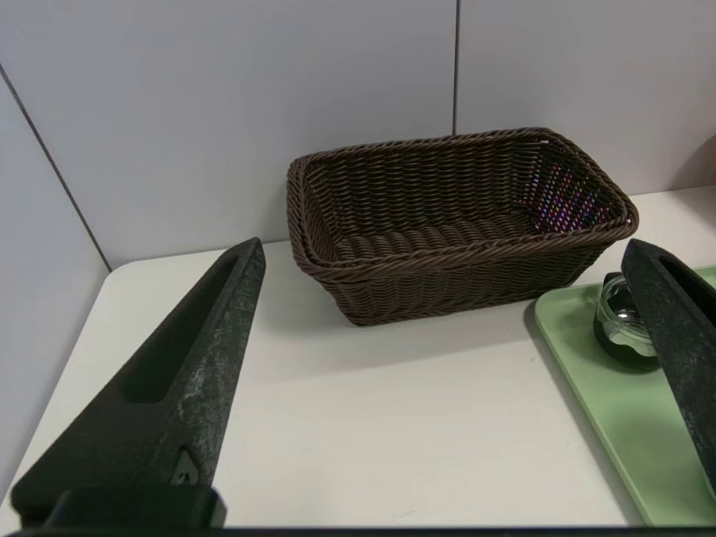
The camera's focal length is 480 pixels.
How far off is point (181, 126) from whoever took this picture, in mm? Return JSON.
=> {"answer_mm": 480}
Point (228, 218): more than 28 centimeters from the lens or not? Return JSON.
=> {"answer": true}
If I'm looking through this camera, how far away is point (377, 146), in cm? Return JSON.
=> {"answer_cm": 50.4}
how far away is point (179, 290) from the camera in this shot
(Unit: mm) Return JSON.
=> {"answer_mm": 520}
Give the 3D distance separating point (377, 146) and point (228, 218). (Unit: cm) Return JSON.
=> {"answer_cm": 18.4}
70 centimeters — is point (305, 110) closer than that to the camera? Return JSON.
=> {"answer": true}
